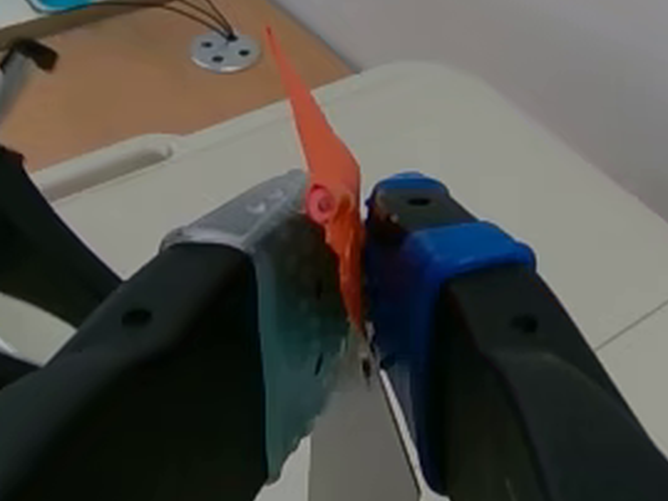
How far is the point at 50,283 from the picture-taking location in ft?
0.94

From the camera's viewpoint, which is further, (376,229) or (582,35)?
(582,35)

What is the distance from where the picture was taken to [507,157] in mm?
613

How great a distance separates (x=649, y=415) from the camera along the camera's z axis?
1.565 ft

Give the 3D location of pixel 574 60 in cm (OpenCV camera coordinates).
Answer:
(19.8, -15.6, 77.7)

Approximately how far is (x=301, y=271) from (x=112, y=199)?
1.558 feet

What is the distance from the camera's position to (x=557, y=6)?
767 millimetres

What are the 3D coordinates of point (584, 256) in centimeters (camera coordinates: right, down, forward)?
(14.5, 0.4, 55.4)

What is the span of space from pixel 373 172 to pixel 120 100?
0.47 metres

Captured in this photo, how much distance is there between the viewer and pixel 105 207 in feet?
1.87

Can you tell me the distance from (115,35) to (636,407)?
0.77 meters

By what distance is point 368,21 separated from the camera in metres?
0.99

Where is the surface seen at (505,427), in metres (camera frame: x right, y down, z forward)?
(0.014, 0.014, 0.080)

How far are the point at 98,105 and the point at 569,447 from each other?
95.7 cm

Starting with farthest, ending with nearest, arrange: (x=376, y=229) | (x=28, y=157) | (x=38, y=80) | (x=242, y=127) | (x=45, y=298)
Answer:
(x=38, y=80) > (x=28, y=157) > (x=242, y=127) > (x=45, y=298) > (x=376, y=229)

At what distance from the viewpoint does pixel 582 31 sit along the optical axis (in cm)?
75.5

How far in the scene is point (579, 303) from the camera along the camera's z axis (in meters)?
0.53

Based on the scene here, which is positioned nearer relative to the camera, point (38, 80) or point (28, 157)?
point (28, 157)

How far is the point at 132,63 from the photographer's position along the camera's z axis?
103.7 cm

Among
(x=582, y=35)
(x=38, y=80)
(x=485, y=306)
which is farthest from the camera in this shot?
(x=38, y=80)

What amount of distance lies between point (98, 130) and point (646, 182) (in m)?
0.52

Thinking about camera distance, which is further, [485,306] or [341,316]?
[341,316]
